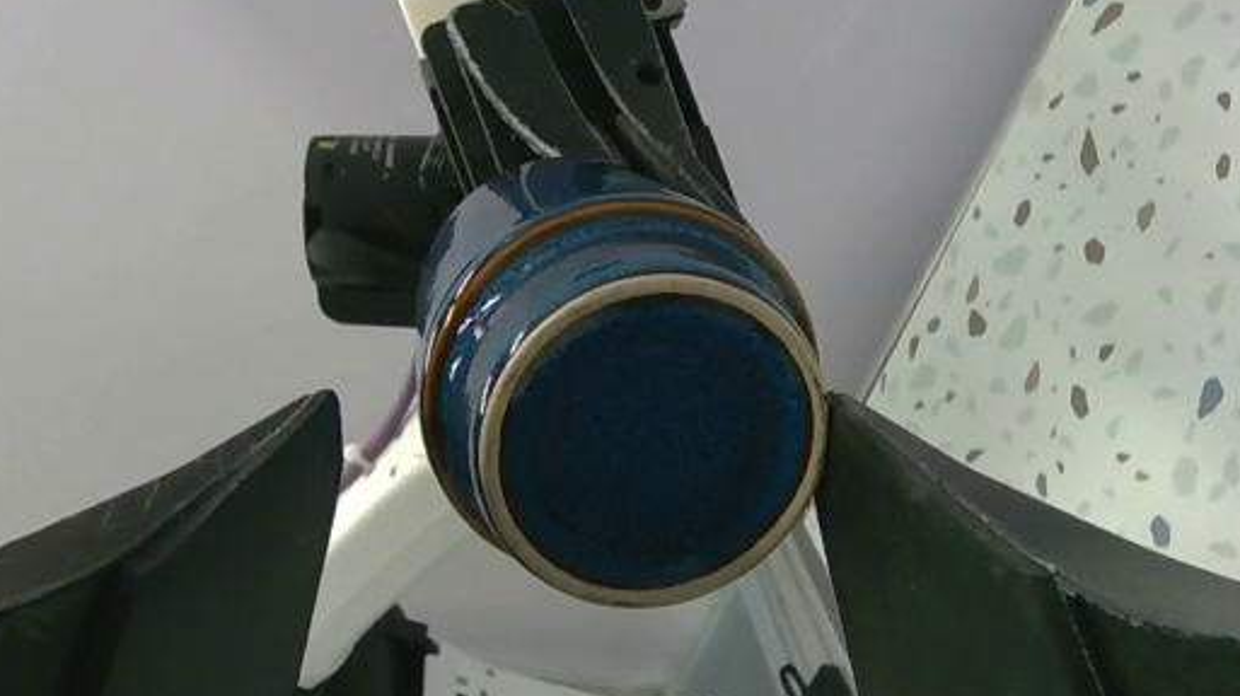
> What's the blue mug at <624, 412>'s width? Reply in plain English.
Close to 6.0 centimetres.
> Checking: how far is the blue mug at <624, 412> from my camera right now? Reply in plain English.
Depth: 13.1 centimetres.
